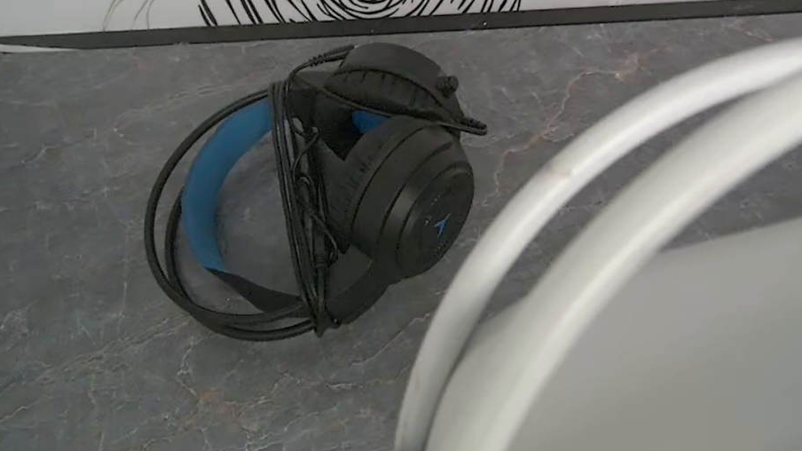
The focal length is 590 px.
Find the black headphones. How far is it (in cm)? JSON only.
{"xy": [397, 131], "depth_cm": 35.8}
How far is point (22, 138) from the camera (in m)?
0.469
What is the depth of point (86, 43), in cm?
55.3
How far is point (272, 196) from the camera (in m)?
0.448
